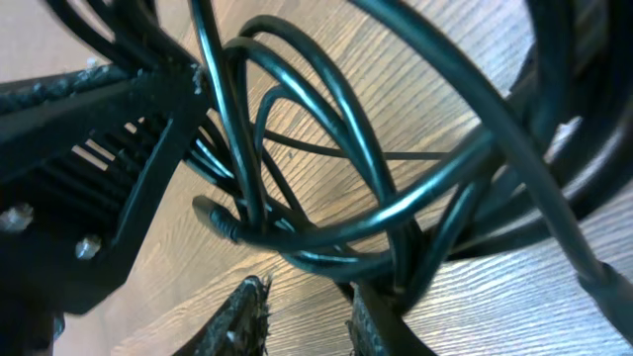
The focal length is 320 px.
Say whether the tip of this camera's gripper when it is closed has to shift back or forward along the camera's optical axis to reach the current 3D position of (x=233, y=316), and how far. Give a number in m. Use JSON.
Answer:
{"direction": "back", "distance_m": 0.026}

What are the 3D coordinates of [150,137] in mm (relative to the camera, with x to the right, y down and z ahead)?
(-52, -12, 102)

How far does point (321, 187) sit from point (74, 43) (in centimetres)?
44.1

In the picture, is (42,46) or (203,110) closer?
(203,110)

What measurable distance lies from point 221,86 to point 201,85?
0.077 ft

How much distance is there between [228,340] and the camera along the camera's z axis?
2.37 inches

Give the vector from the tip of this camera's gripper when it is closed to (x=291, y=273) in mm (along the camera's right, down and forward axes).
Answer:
(-25, 72, 257)

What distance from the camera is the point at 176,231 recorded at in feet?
1.776

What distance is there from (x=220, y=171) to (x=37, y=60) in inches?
21.43

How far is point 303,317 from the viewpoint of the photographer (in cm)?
34.1

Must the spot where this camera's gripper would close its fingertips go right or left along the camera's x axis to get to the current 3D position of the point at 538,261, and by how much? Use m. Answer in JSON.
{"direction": "right", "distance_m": 0.140}

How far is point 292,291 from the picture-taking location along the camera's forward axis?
351 millimetres

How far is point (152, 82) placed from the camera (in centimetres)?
9.4

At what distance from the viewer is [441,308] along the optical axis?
24.1 centimetres

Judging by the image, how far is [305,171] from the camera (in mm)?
334

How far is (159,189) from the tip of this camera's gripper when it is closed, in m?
0.062

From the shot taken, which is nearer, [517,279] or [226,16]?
[517,279]

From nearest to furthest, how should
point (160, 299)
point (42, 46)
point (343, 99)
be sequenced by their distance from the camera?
point (343, 99), point (42, 46), point (160, 299)

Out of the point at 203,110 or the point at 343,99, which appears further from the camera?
the point at 203,110

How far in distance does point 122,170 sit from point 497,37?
232 mm

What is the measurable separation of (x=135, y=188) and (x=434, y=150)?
0.669 ft

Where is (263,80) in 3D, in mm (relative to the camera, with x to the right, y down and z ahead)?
(-59, -112, 376)

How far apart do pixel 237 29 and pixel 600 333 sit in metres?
0.443

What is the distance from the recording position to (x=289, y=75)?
0.083 meters

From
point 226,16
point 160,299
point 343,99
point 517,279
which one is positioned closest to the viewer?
point 343,99

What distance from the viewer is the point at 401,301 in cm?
9.1

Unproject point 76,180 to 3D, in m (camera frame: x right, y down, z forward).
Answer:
(-0.071, 0.001, 0.095)
